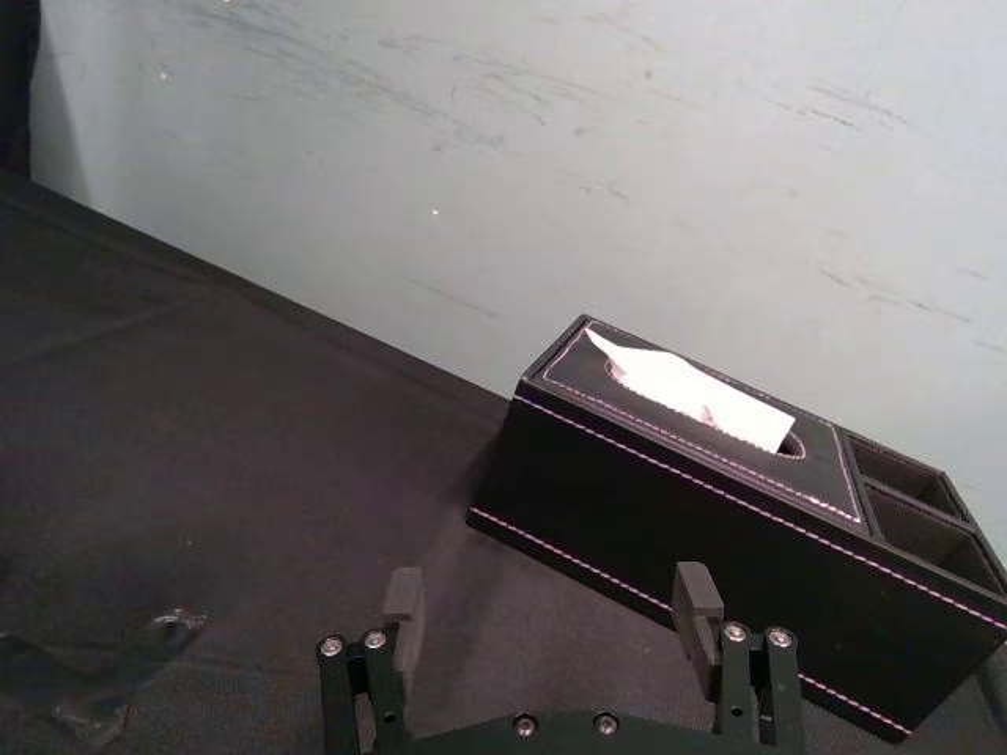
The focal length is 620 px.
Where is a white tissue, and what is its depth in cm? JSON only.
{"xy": [658, 376], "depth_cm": 33.8}
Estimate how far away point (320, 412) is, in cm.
38.4
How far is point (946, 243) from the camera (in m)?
0.557
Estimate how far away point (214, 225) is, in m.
0.822
